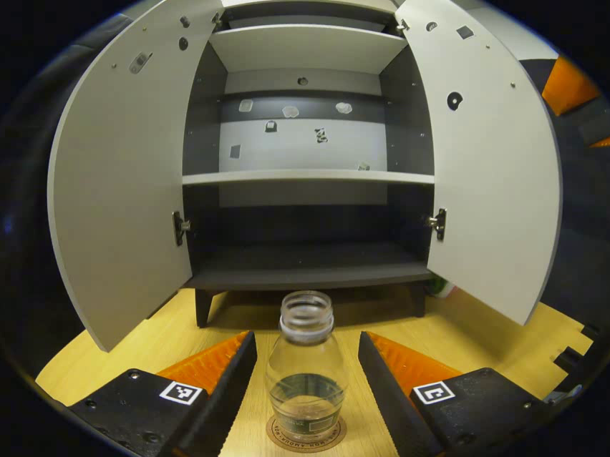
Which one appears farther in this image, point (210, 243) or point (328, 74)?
point (328, 74)

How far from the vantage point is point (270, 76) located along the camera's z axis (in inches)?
22.47

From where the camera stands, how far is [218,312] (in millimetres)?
467

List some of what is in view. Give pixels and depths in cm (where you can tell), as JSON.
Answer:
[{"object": "clear bottle", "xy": [307, 378]}, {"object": "round coaster", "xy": [281, 438]}, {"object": "cabinet", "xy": [308, 266], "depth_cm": 44.9}]

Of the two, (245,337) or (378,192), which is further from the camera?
(378,192)

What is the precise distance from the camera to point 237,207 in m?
0.595

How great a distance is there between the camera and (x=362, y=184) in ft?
2.025

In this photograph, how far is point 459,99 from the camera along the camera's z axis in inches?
10.05

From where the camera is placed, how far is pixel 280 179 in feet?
1.152

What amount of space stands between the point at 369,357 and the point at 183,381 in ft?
0.357

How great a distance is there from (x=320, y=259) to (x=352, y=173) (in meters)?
0.227

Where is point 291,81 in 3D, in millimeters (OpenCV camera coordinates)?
(-42, -529, 580)

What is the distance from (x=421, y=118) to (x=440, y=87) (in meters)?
0.117

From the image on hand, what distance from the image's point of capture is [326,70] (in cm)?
58.1

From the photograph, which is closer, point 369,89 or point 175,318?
point 175,318

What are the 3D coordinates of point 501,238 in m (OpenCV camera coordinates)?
(0.261, 0.011, 0.221)

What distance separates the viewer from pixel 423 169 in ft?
1.428

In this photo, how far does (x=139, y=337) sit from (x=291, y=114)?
75.2 cm
